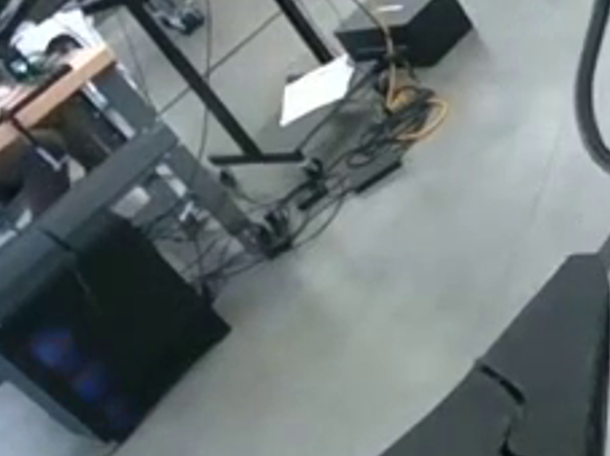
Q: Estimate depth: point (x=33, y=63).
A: approx. 9.9 feet
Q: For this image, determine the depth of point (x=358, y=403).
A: approx. 7.2 feet
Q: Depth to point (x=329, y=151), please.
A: approx. 11.1 feet
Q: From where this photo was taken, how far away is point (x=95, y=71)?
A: approx. 9.3 feet
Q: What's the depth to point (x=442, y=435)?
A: approx. 0.2 feet
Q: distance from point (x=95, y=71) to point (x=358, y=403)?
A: approx. 4.4 feet
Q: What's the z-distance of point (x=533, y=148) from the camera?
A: approx. 8.3 feet
